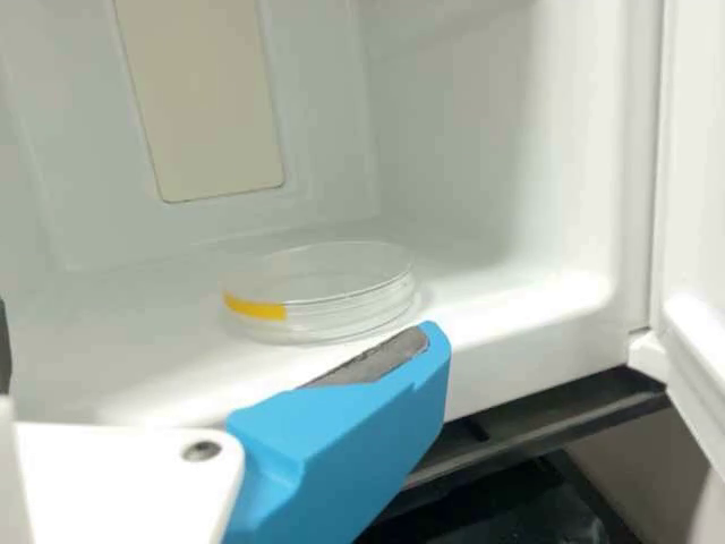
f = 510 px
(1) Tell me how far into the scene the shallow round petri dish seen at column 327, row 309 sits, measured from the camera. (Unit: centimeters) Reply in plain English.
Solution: From where the picture was taken, the shallow round petri dish seen at column 327, row 309 is about 19.6 cm away.
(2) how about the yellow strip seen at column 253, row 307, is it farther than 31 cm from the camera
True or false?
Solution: False.
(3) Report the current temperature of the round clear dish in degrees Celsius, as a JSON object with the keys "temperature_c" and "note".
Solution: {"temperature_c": null, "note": "The temperature of the dish can't be told from a photo."}
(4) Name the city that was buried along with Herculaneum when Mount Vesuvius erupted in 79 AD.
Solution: The city was Pompeii.
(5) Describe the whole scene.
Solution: A clear, shallow round dish with a yellow strip on its side sits on the floor of a white, open compartment. A blue gripper finger with a dark grey pad reaches in from the bottom of the view, next to a white part with a screw hole. The back wall of the compartment has a beige rectangular panel, and part of an open white door shows on the right.
